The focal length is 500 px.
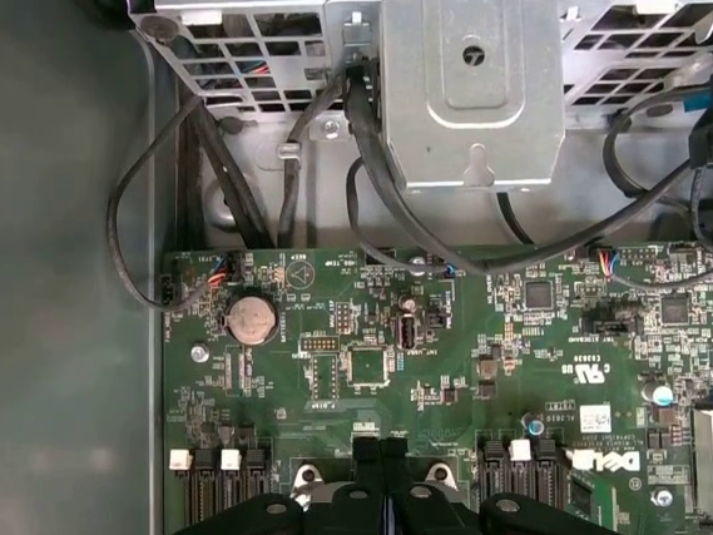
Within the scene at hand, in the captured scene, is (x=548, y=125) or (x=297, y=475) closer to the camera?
(x=548, y=125)

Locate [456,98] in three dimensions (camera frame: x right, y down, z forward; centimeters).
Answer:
(2.7, -4.6, 13.4)

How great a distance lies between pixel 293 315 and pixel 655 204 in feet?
0.56

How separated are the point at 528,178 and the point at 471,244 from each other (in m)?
0.08

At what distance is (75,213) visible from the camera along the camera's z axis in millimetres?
155

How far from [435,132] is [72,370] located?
0.427 feet

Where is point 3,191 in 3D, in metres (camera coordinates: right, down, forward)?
(-0.089, -0.019, 0.123)

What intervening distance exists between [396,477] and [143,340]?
0.13 meters

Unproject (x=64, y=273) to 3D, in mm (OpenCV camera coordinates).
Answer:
(-88, 2, 149)

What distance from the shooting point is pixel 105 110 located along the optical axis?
0.574 feet

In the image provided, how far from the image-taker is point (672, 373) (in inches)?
8.31

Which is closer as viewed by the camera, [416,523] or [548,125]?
[416,523]

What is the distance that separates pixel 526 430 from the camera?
0.673 ft

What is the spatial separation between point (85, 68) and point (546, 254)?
18.3cm

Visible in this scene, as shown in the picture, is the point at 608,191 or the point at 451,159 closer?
the point at 451,159

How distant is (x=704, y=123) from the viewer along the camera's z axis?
0.17 m

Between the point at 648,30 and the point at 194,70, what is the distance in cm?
15.4

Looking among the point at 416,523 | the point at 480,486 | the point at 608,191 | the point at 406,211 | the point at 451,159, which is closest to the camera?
the point at 416,523

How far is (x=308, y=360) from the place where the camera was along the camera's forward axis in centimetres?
21.3

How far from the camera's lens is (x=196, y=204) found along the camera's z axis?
231mm

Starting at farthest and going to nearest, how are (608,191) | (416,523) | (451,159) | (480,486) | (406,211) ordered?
(608,191)
(480,486)
(406,211)
(451,159)
(416,523)

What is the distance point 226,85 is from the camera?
19.4 cm

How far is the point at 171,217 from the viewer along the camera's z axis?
0.22 m
